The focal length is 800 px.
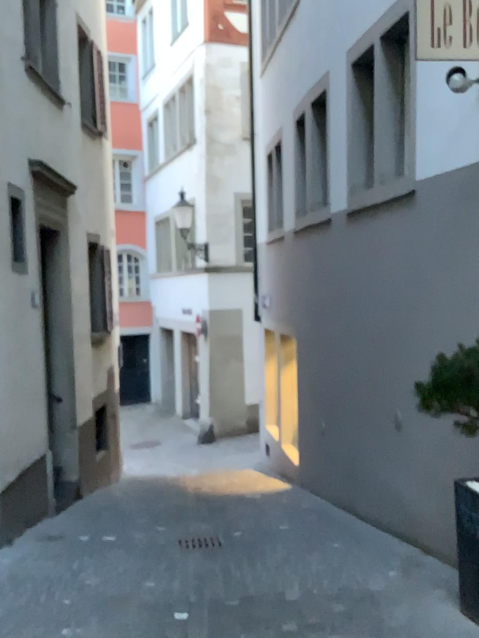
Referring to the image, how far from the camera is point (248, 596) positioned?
4896mm

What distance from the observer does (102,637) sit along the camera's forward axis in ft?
13.6

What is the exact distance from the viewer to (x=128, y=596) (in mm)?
4919

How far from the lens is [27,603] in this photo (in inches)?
187
